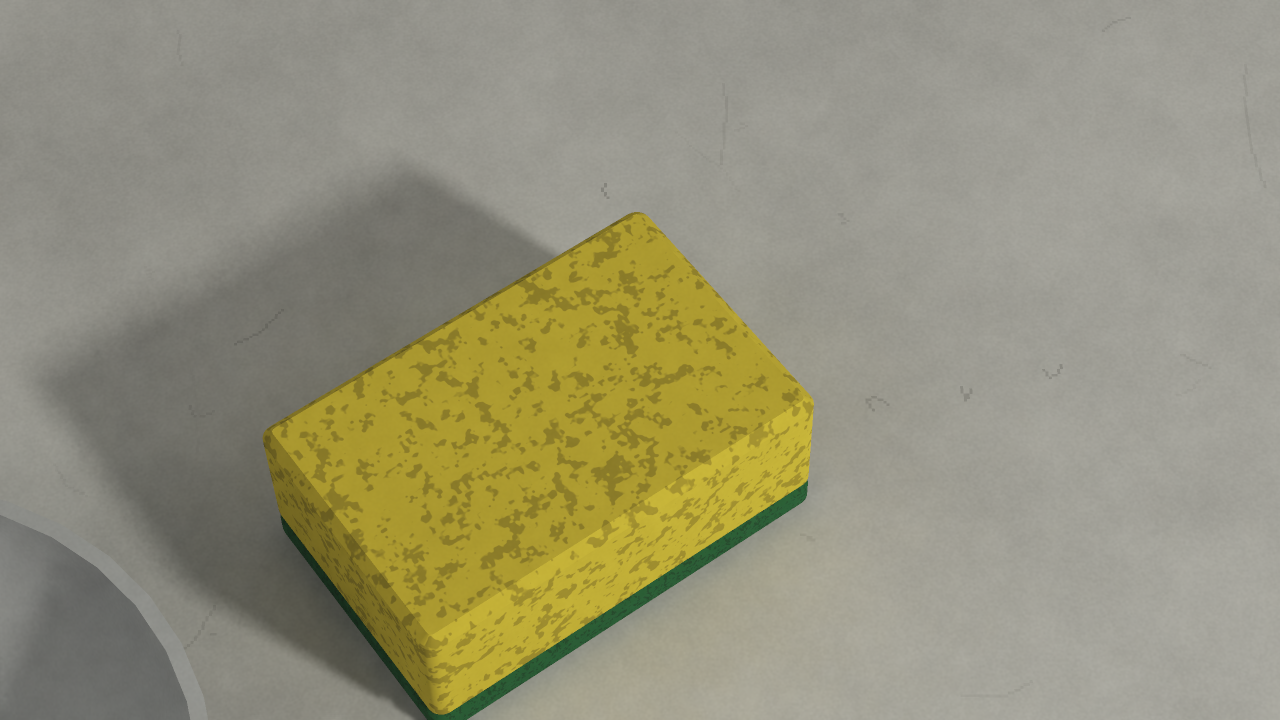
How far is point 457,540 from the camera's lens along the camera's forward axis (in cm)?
51.2

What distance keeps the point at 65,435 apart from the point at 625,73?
0.14 meters

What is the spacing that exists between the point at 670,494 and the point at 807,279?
84 mm

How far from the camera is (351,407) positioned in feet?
1.73

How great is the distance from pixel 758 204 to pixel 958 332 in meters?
0.05

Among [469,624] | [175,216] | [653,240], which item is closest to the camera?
[469,624]

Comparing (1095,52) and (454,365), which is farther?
(1095,52)

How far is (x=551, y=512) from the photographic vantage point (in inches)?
20.29

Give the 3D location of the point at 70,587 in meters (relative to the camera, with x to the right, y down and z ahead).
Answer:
(-0.104, 0.041, 0.519)

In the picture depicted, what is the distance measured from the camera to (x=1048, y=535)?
0.55 metres

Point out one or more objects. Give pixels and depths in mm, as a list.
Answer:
- sponge (541, 466): 521 mm

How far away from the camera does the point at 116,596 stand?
1.674ft

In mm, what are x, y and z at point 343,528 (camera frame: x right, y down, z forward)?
(-53, 30, 514)

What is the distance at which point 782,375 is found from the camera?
0.53 m

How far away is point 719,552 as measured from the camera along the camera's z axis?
1.799 ft

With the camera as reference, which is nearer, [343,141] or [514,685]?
[514,685]

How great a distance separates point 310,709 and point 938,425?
0.14 m

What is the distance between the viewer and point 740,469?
1.731 ft
